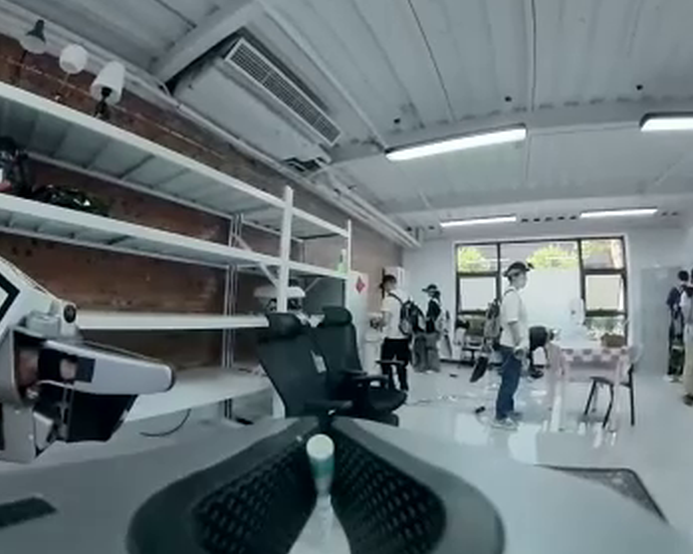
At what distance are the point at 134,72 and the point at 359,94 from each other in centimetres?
177.9

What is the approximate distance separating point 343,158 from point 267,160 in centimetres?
87.3

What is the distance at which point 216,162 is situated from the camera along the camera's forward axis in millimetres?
2381

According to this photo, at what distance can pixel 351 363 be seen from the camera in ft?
8.339

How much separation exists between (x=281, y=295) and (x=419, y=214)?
3.480m

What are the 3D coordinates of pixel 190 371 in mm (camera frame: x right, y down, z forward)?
(-1148, 701, 2005)

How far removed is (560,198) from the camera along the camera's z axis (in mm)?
3789

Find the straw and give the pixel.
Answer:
(317,461)

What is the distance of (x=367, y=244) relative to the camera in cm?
507.8

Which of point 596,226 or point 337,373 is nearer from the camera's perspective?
point 337,373

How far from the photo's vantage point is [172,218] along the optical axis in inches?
78.83

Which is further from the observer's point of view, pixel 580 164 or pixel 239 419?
pixel 580 164

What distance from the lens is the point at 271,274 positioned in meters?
2.218

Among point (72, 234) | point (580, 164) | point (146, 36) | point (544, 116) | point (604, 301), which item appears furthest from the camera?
point (604, 301)

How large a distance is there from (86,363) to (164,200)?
2182mm

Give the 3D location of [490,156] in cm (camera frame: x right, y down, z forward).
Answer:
(171.3, -142.0, 324.0)

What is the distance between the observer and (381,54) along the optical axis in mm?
1904

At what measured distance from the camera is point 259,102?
2.025 metres
